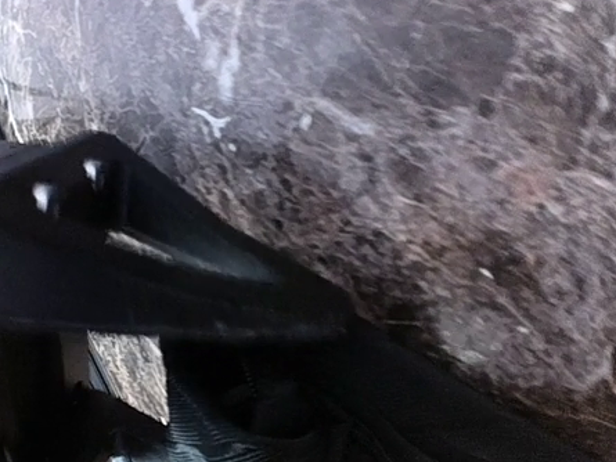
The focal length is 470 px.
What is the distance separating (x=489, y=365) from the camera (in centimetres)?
8.1

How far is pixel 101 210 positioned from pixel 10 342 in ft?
0.133

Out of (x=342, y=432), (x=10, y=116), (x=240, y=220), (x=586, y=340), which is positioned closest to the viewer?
(x=586, y=340)

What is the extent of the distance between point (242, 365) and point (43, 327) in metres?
0.046

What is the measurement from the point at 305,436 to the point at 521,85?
7.5 centimetres

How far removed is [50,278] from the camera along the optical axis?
0.068 metres

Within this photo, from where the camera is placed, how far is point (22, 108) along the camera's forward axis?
29.9cm

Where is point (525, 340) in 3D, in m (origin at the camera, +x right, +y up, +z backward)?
(0.038, -0.018, -0.075)

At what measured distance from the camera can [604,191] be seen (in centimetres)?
6.2

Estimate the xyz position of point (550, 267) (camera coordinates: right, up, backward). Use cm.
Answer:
(4.0, -0.5, -7.0)

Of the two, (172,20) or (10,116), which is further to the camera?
(10,116)

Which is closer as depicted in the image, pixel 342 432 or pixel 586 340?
pixel 586 340

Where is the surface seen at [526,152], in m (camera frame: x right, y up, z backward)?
(0.035, 0.013, -0.071)

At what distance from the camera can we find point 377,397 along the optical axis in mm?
92

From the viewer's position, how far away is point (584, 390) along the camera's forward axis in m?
0.067

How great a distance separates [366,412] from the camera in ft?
0.306

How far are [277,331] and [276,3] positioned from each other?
7.5cm

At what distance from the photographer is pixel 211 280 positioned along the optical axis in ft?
0.276

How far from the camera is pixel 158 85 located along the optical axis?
0.147 m

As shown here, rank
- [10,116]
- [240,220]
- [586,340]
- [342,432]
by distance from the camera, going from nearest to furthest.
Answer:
[586,340] → [342,432] → [240,220] → [10,116]

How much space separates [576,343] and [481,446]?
1.03 inches

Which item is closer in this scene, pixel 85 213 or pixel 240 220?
pixel 85 213

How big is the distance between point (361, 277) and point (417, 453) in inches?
1.51
